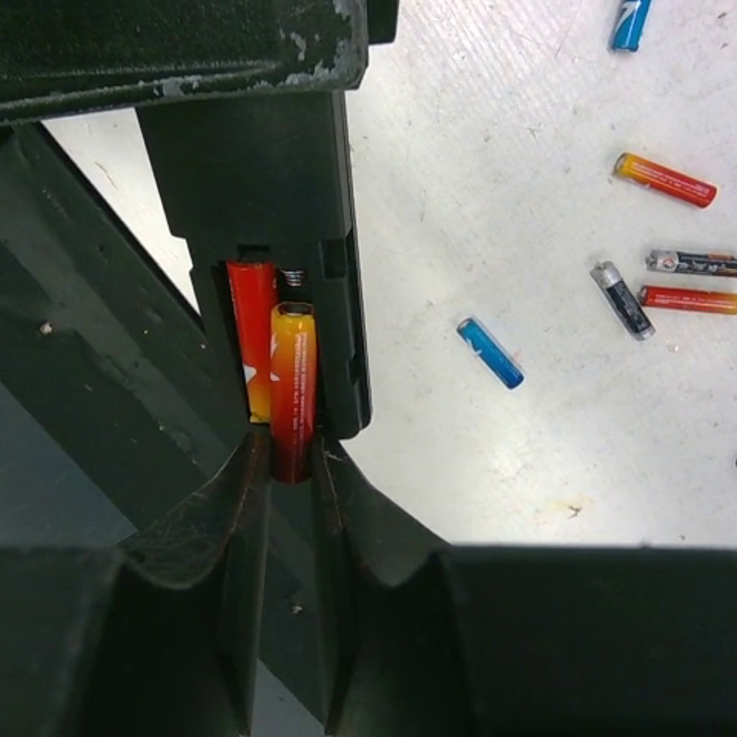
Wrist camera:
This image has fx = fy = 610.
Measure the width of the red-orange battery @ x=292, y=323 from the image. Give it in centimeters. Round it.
1 cm
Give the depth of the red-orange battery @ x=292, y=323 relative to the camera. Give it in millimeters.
128 mm
